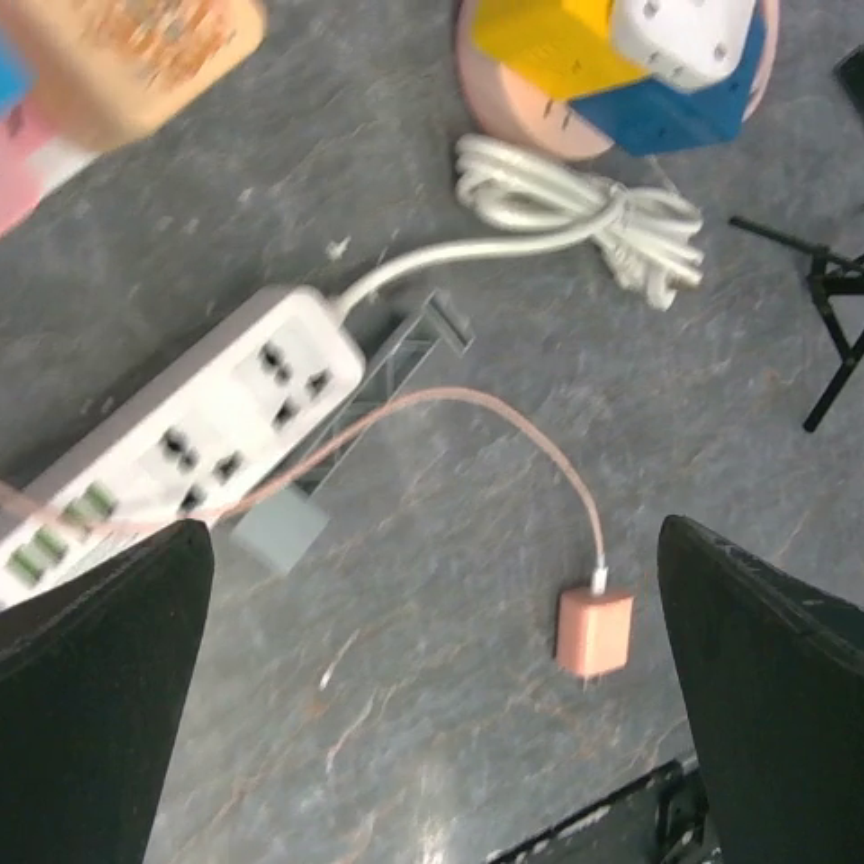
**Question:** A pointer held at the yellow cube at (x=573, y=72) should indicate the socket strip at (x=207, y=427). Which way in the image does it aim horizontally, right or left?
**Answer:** left

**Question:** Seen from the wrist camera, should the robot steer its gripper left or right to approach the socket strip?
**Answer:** left

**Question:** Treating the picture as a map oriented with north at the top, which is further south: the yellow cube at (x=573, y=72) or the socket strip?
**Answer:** the socket strip

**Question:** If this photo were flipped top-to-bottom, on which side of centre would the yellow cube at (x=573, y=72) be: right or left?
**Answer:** right

